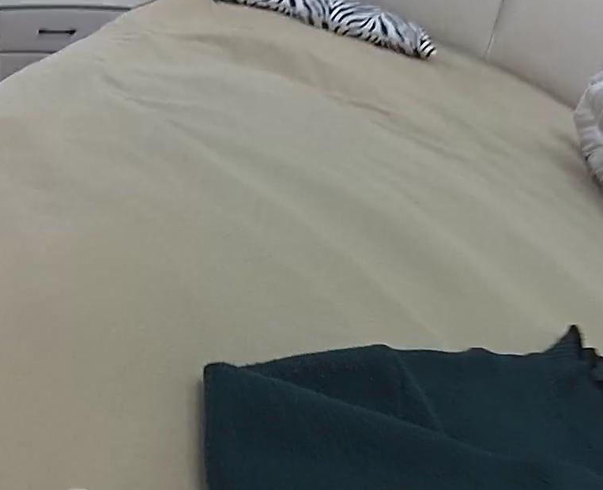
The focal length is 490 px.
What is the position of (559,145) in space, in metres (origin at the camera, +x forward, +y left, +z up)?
(0.879, -0.520, 0.229)

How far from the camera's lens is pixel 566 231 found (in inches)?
18.49

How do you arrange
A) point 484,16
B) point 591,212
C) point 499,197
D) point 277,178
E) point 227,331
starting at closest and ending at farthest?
point 227,331 < point 277,178 < point 499,197 < point 591,212 < point 484,16

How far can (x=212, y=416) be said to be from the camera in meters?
0.160

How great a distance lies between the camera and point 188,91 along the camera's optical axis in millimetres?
448

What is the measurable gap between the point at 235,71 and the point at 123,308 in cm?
41.8

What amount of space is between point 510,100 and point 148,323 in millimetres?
1111

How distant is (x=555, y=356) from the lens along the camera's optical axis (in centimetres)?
25.7

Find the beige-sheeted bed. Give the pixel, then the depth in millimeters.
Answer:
[70,216], 244 millimeters

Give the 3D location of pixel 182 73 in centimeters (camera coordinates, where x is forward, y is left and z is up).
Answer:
(49.6, 11.9, 19.2)

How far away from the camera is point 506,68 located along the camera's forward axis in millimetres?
1421

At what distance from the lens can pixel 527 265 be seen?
360 millimetres

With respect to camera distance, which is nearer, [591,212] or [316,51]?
[591,212]

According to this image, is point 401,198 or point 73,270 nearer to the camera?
point 73,270

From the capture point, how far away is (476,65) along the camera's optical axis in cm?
130.7

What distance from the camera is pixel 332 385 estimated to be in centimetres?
18.7

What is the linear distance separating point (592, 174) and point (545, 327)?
0.681 meters

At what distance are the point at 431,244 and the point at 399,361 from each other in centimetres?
13.6
